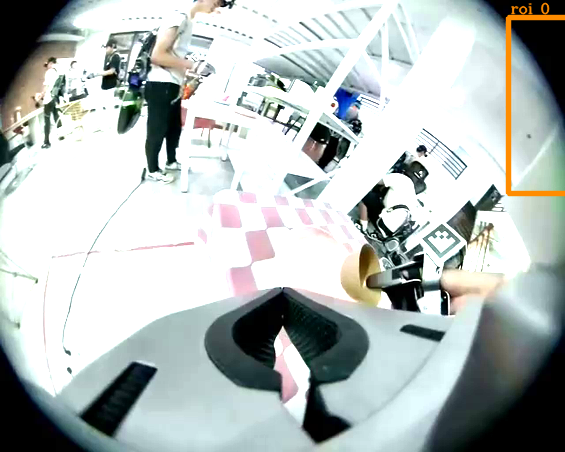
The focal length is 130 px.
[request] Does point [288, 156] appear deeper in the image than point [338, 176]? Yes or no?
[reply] No
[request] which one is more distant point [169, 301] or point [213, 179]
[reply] point [213, 179]
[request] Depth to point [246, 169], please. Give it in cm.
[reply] 150.9
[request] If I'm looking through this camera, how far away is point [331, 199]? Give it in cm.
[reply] 100.9
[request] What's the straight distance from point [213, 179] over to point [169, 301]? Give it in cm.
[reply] 123.6
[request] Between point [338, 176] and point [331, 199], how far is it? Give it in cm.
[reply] 19.3
